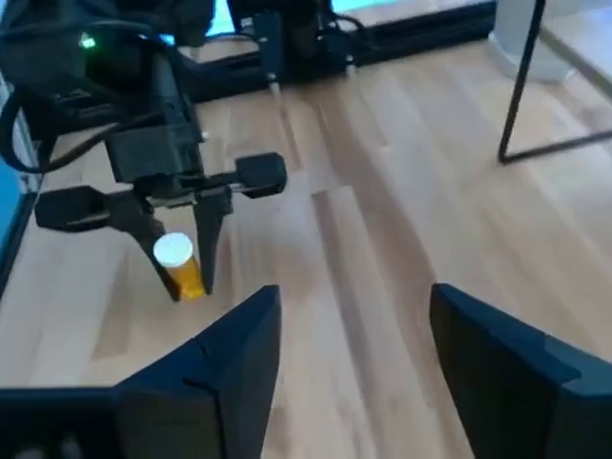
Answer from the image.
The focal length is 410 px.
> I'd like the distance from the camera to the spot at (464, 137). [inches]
18.0 in.
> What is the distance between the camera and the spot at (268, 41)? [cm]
The depth is 55.3 cm.
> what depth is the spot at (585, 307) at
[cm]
31.4 cm, roughly.
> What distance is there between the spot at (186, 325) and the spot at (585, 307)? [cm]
About 32.7 cm.
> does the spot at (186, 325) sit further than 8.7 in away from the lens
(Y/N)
Y
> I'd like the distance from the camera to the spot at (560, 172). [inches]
Around 15.9 in.
